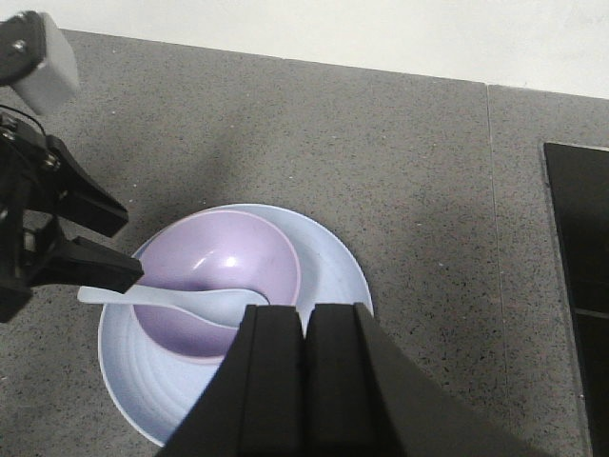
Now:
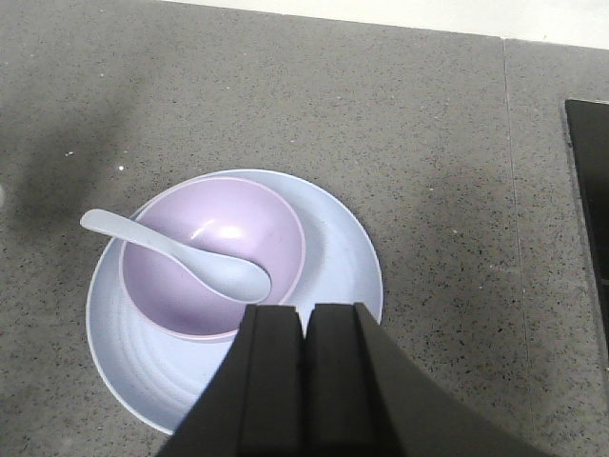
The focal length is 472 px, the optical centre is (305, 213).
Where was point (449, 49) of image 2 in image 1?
[437, 94]
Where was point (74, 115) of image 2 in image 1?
[87, 150]
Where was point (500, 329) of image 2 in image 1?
[481, 357]
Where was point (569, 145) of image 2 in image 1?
[547, 185]
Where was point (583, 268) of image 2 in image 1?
[559, 300]
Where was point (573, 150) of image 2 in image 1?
[550, 190]
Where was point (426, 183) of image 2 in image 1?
[415, 218]
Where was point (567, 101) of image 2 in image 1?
[546, 144]
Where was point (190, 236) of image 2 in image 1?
[192, 267]
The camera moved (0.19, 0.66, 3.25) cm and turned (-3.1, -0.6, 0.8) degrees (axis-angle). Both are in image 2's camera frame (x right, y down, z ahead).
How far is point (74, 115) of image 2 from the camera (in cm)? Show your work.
Same point in image 1: (87, 150)
Lens distortion: small
Without the rotation = (87, 150) rotated by (3.1, 0.6, -0.8) degrees = (90, 127)
Parallax in x = 90 − 74 = 16 px
Pixels from centre = 90 − 305 = -215 px
Depth = (focal length × move right − pixels from centre × move ahead) ÷ parallax = (472 × 0.19 − (-215) × 3.25) ÷ 16 = (89.68 − (-698.75)) ÷ 16 = 788.43 ÷ 16 = 49.3 cm
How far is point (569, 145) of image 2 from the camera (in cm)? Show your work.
Same point in image 1: (547, 185)
Lens distortion: small
Without the rotation = (547, 185) rotated by (3.1, 0.6, -0.8) degrees = (554, 156)
Parallax in x = 554 − 569 = -15 px
Pixels from centre = 554 − 305 = 249 px
Depth = (focal length × move right − pixels from centre × move ahead) ÷ parallax = (472 × 0.19 − 249 × 3.25) ÷ (-15) = (89.68 − 809.25) ÷ (-15) = -719.57 ÷ (-15) = 48.0 cm
